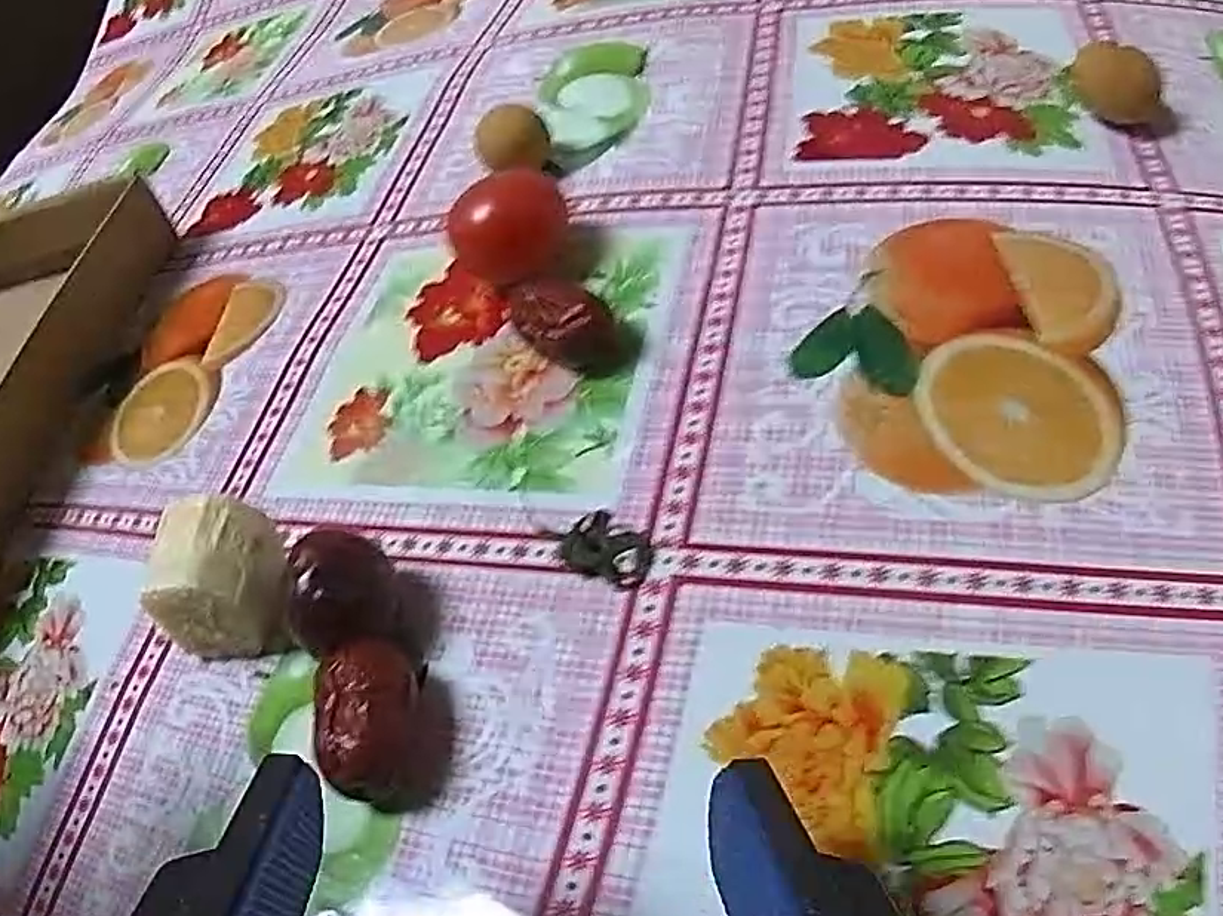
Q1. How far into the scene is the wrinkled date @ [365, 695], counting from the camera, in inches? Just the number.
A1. 6.6

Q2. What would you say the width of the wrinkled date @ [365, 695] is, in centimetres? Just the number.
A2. 1.9

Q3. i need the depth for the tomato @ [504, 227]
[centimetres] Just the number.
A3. 23.2

